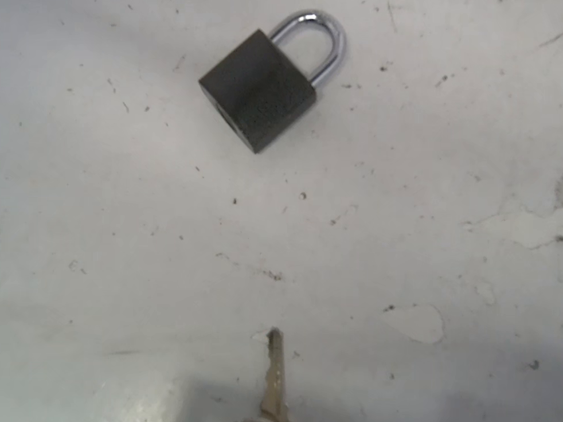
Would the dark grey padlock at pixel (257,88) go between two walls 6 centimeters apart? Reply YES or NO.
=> YES.
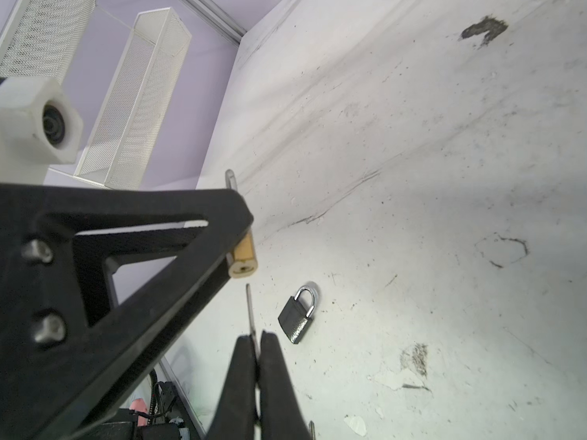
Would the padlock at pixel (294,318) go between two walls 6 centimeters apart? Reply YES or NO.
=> YES.
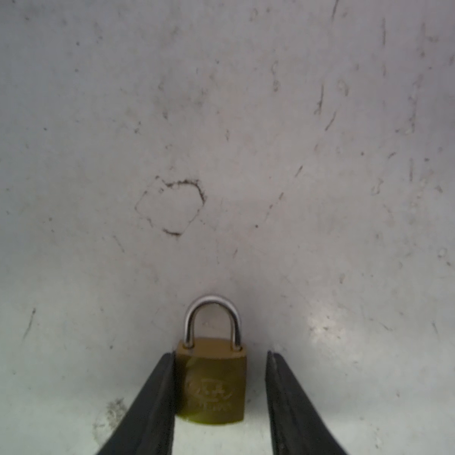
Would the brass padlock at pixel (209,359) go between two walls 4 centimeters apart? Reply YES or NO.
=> YES.
